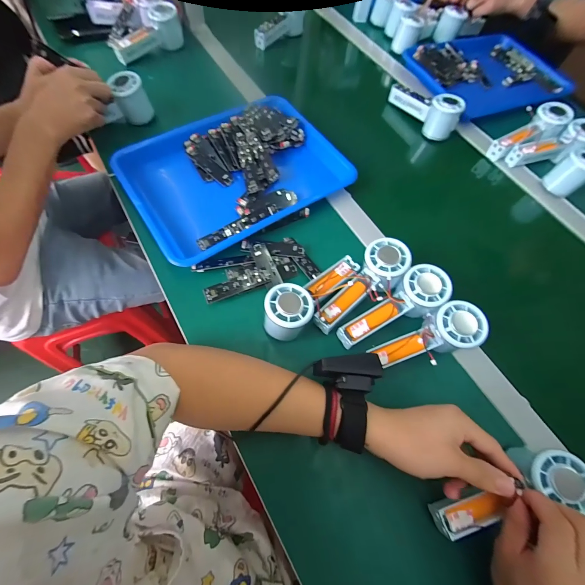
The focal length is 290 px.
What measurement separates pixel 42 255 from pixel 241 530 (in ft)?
1.954

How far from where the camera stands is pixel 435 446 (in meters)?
0.260

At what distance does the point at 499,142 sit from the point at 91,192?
91.0cm

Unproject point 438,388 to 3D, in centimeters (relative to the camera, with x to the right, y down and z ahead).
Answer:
(18.9, 12.5, 37.3)

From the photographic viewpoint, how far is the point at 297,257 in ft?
1.400

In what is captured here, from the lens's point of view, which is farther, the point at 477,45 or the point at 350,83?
the point at 350,83

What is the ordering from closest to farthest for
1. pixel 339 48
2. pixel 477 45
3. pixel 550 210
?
pixel 550 210 → pixel 477 45 → pixel 339 48

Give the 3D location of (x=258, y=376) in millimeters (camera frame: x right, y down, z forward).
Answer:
(-36, 88, 294)

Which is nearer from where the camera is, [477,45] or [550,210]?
[550,210]

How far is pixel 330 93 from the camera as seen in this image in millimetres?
962

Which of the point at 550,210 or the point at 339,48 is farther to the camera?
the point at 339,48

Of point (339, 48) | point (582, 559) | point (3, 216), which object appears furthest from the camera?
point (339, 48)

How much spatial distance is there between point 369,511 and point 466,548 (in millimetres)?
94

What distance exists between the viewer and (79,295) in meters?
0.570

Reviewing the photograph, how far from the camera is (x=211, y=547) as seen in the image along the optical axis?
0.352 m

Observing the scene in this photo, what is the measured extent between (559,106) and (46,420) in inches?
33.92

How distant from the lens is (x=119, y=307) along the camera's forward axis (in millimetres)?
611

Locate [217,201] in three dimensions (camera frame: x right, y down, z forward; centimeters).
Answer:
(-12.3, -14.7, 46.8)

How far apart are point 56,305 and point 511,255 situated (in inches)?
44.38

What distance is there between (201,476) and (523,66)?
109.8 cm

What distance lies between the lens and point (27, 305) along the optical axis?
529 mm

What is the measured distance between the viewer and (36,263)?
1.747 ft

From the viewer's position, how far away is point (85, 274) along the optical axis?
572 millimetres
